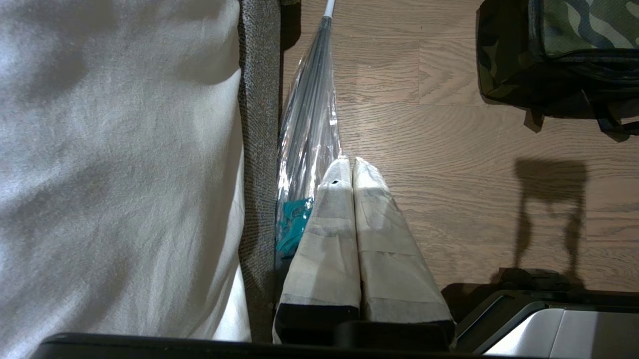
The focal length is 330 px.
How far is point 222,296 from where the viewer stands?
0.787 feet

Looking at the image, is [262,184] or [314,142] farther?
[314,142]

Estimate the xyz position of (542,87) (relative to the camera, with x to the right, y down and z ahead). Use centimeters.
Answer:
(36.2, -15.7, 51.6)

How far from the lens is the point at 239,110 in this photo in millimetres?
284

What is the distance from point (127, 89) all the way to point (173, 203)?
55mm

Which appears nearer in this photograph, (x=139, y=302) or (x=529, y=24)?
(x=139, y=302)

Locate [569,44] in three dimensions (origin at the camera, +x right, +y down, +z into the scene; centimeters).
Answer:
(34.6, -19.4, 44.2)

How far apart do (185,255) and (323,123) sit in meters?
0.460

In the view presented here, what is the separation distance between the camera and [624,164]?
596 mm

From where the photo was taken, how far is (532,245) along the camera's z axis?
1.934ft

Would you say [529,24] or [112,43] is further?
[529,24]

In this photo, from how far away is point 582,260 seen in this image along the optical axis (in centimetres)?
58.5

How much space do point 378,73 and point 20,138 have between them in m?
0.603

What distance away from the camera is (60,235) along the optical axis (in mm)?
100

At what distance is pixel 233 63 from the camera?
10.49 inches

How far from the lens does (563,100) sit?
1.774 feet

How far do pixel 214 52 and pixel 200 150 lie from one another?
0.254 ft

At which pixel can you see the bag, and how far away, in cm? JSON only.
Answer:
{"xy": [574, 30], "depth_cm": 44.3}
